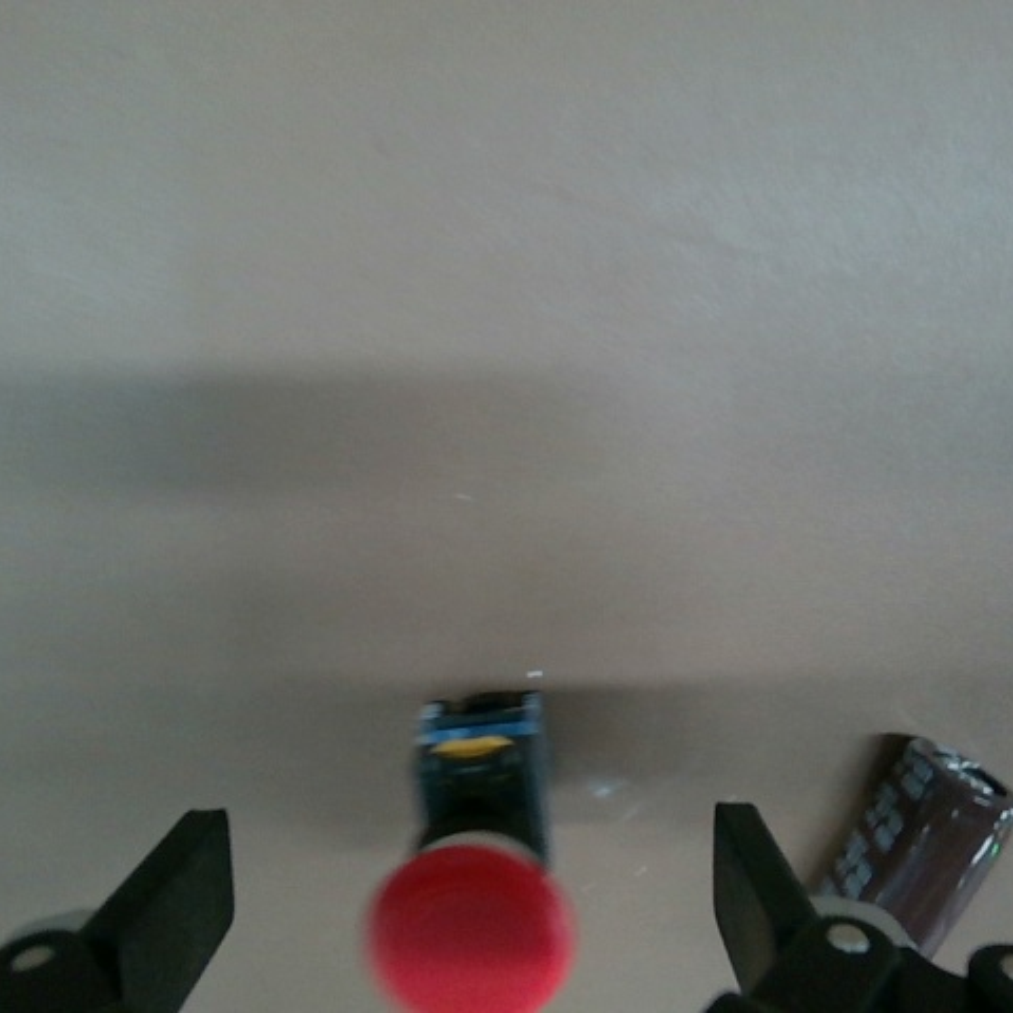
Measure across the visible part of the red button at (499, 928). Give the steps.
Actual size ≈ 3.7 cm
Edges: (370, 928), (572, 928)
Size in pixels = 572 - 370 = 202 px
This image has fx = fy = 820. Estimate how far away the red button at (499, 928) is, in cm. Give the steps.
Distance = focal length * actual size / size in pixels = 820 * 3.7 / 202 = 15.0 cm
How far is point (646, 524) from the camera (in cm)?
20.8
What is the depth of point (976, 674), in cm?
21.7
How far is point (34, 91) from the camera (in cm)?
18.7
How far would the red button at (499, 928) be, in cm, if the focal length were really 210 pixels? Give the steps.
Distance = focal length * actual size / size in pixels = 210 * 3.7 / 202 = 3.8 cm
